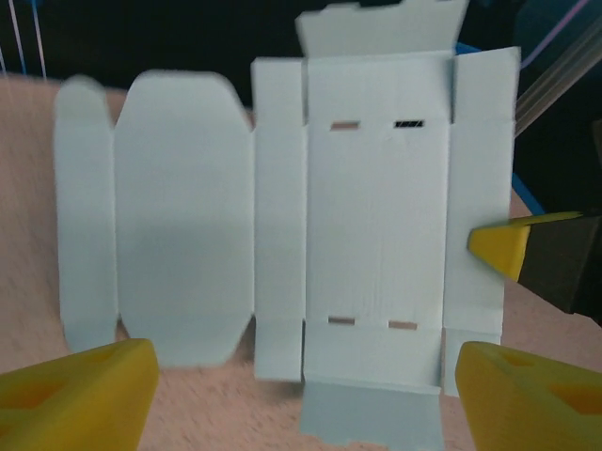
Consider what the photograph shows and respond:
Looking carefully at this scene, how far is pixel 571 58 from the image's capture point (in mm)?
628

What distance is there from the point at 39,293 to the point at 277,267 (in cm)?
18.4

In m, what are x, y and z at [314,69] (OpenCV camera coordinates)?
(0.010, -0.111, 0.259)

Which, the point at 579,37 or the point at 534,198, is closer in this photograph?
the point at 579,37

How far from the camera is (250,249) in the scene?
27.9 centimetres

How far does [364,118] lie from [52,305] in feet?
0.894

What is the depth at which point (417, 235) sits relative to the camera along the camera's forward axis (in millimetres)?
258

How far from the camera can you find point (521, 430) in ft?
0.220

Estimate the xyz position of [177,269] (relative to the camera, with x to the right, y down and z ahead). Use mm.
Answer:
(-95, 34, 281)

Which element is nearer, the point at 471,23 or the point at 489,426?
the point at 489,426

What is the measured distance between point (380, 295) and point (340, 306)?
1.22 inches

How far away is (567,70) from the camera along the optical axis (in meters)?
0.637

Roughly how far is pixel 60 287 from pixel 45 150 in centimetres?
15.6

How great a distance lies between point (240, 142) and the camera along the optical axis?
272 mm

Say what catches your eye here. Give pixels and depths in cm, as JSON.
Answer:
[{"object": "paper box", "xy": [376, 215], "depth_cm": 26.2}]

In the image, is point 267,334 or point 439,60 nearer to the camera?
point 439,60

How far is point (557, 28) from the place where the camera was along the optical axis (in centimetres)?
58.6

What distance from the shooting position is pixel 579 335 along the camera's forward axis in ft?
1.627
